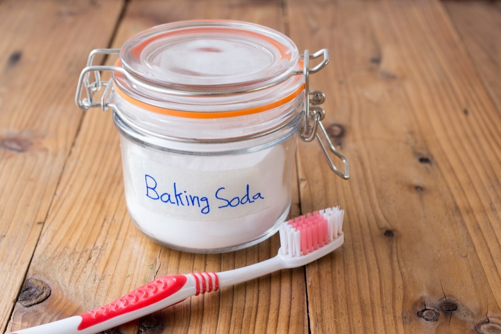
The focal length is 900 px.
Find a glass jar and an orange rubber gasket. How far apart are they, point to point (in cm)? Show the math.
Glass jar: at (210, 129), depth ≈ 41.7 cm
Orange rubber gasket: at (208, 113), depth ≈ 41.0 cm
Offset across the image ≈ 0.7 cm
Depth offset = 41.7 - 41.0 = 0.7 cm
Straight-line distance = √(offset across the image² + depth offset²) = √(0.7² + 0.7²) = 1.0 cm
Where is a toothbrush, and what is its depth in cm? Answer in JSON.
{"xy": [183, 287], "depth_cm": 41.5}
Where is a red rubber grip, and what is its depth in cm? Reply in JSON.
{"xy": [135, 299], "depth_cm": 40.6}
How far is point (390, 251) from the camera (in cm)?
46.2
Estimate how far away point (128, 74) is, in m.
0.424
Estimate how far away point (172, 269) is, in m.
0.450
